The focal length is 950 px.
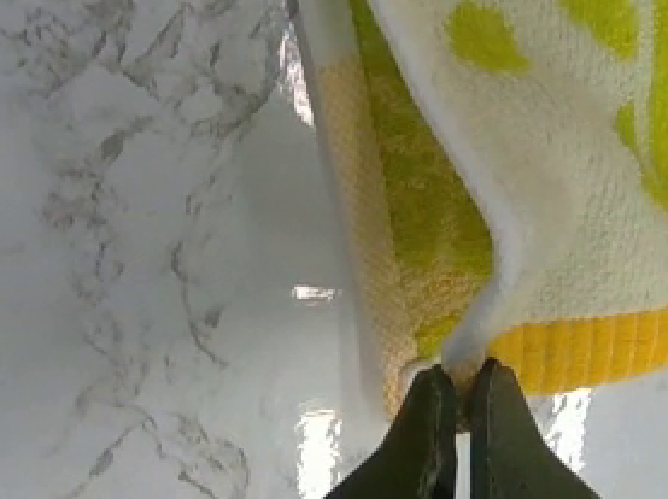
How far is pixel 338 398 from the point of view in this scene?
0.172m

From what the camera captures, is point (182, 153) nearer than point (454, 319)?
Yes

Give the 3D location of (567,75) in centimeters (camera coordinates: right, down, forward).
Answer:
(3.7, -2.8, 14.7)

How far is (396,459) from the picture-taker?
10.5 cm

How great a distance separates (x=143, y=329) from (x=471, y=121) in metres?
0.061

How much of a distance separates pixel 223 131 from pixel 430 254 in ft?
0.133

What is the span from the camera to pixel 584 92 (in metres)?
0.149

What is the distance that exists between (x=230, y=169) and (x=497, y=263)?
42mm

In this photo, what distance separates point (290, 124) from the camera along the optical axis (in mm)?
144

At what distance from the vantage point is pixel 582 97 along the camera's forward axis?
0.489 ft

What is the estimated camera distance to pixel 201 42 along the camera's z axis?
135 mm

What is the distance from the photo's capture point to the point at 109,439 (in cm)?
16.1

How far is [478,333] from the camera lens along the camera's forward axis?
5.73 inches

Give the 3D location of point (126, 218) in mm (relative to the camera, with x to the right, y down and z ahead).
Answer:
(-30, -4, 144)

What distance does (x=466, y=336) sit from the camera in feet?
0.478

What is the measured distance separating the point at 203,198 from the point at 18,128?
1.07 inches

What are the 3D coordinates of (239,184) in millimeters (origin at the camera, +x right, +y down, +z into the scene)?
(-14, -10, 147)

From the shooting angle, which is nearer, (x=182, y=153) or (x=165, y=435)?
(x=182, y=153)

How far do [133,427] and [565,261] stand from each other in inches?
3.00

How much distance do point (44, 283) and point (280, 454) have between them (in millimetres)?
54
